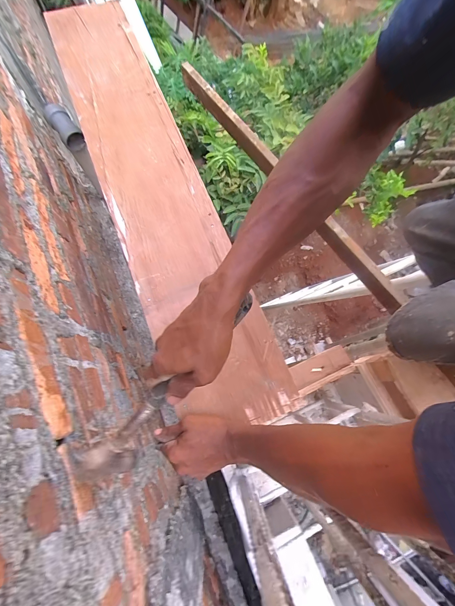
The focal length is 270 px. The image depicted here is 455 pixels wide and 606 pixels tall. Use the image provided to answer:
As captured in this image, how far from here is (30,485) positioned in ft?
0.698

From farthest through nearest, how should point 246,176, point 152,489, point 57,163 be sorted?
point 246,176
point 57,163
point 152,489

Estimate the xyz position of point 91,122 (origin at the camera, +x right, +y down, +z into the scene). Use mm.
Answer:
(-269, -357, 537)

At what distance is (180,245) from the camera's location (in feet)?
1.551

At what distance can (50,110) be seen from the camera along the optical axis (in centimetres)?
63.0

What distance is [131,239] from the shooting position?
0.469 meters

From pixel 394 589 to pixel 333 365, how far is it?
0.366 meters

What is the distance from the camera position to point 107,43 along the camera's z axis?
56.0 cm

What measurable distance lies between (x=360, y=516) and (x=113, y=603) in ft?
0.829

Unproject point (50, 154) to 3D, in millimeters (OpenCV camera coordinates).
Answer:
(-447, -375, 685)

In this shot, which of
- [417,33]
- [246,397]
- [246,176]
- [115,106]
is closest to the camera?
[417,33]

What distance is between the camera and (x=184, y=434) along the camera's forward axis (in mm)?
356

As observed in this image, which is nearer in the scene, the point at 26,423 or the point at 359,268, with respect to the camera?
the point at 26,423

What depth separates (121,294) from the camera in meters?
0.801

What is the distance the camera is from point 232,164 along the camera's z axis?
176.6 centimetres

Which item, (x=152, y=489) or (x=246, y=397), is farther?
(x=152, y=489)

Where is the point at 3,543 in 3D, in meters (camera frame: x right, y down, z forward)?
(-0.147, 0.158, 0.178)

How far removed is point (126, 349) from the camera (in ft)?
2.107

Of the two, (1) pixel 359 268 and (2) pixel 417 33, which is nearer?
(2) pixel 417 33

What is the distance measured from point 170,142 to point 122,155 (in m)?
0.093

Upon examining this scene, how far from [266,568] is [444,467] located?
0.147 m

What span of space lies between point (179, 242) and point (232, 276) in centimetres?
26.5

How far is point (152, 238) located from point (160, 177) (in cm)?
12.5
